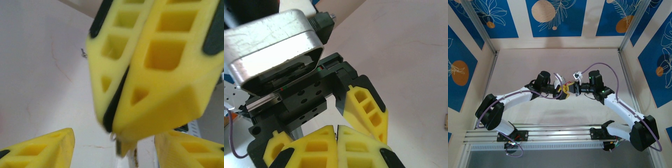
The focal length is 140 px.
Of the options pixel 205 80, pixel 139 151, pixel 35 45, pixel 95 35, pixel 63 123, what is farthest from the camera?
pixel 35 45

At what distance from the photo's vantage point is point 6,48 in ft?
0.968

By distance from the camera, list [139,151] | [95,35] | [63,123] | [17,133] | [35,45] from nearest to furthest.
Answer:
[95,35] → [17,133] → [63,123] → [139,151] → [35,45]

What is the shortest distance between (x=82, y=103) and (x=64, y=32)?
236 mm

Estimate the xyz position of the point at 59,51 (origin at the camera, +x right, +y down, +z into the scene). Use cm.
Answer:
(-13.5, -8.3, 35.2)

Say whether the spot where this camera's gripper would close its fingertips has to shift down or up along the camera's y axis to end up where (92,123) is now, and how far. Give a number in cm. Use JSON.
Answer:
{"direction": "down", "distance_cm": 4.5}

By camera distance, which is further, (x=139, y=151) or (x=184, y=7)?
(x=139, y=151)

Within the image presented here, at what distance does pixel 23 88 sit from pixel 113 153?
0.209m

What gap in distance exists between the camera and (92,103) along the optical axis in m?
0.301

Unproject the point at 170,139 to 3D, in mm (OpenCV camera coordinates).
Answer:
(31, 30, 72)

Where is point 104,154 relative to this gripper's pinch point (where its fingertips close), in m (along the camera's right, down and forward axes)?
(-0.016, 0.093, 0.154)

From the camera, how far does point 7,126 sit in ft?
0.701

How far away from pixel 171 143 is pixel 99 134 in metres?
0.215

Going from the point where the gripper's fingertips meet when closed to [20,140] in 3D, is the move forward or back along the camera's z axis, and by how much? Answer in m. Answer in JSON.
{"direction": "forward", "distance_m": 0.116}

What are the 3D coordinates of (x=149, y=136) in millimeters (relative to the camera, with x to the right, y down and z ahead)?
(14, 19, 50)

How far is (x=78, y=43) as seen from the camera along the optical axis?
1.317 ft

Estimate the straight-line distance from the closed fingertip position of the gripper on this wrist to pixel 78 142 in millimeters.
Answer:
174

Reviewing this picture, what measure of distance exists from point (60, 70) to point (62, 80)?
0.093ft

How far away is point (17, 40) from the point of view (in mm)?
319

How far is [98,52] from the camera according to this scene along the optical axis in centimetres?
5.8

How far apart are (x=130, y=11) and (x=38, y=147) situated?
8.1 centimetres

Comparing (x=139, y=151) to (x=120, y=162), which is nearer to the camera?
(x=120, y=162)

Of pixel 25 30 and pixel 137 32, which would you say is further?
pixel 25 30

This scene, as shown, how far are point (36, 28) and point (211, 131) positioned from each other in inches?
22.95

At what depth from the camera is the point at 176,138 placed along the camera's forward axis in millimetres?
73

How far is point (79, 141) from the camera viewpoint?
244 millimetres

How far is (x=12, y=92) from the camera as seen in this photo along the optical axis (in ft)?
0.808
